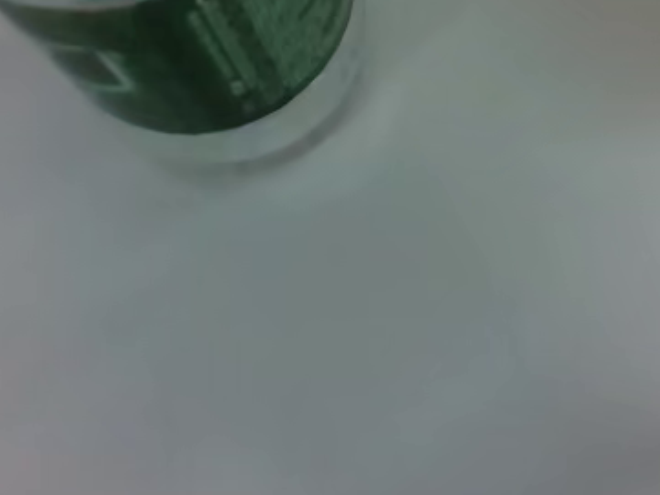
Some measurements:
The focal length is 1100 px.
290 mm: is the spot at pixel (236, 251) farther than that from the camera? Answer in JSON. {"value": false}
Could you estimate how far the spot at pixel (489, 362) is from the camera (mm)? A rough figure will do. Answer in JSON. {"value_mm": 211}
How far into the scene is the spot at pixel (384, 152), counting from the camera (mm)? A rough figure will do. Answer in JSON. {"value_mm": 225}
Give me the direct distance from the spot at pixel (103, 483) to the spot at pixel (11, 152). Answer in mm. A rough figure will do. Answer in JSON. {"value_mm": 72}
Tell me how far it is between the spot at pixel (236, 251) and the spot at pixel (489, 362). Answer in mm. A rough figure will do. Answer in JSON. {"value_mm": 55}
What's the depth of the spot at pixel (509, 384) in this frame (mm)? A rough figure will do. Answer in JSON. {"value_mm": 210}
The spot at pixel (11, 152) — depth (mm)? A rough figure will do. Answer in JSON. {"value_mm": 237}
